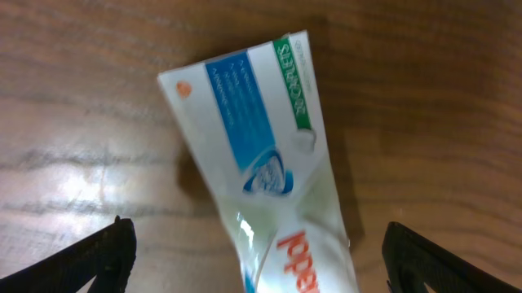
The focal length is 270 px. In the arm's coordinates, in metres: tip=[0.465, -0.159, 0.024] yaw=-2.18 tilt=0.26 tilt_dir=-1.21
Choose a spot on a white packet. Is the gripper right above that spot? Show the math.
White packet: pixel (243, 96)
Where the gripper would land: (258, 242)
Gap right in the image ≈ -0.004 m
Gap up in the image ≈ 0.052 m
Image right, in the arm's axes = (cos(yaw), sin(yaw)) = (cos(-2.18), sin(-2.18)) = (-0.572, -0.820)
Image up, in the arm's axes = (-sin(yaw), cos(yaw)) = (0.820, -0.572)
Move = gap right · image right + gap up · image up = -0.004 · (-0.572, -0.820) + 0.052 · (0.820, -0.572) = (0.045, -0.026) m
New position = tip + move = (0.465, -0.159) + (0.045, -0.026) = (0.510, -0.185) m
Length of the move = √(0.045² + (-0.026)²) = 0.052 m
Lined up (within 0.02 m)? 0.052 ≥ 0.02, so no
